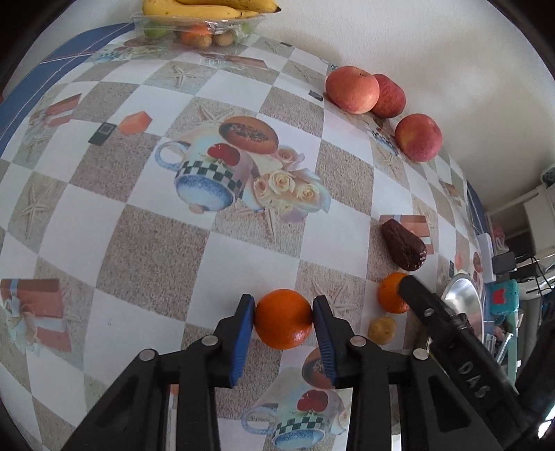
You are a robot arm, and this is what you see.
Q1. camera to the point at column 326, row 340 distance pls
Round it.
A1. 9 cm

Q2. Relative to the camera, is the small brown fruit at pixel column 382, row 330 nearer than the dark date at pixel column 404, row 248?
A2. yes

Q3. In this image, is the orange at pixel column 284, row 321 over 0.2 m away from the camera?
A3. no

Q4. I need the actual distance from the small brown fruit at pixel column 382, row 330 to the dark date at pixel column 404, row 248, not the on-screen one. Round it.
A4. 8 cm

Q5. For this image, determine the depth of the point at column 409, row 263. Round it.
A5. 17 cm

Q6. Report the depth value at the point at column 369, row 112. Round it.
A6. 27 cm

